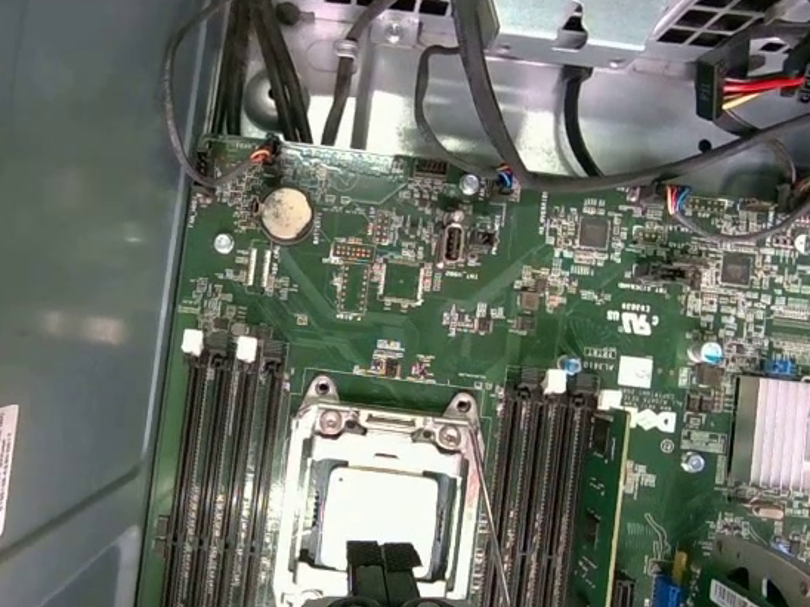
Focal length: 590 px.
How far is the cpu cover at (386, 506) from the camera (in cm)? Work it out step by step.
Actual size ≈ 7.9 cm
Edge pixels: (278, 494), (478, 517)
Size in pixels = √((478 − 278)² + (517 − 494)²) = 201 px
Depth = focal length × actual size ÷ size in pixels = 590 × 7.9 ÷ 201 = 23.2 cm
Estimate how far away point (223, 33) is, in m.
0.248
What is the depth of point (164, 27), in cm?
19.3
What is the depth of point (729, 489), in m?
0.228
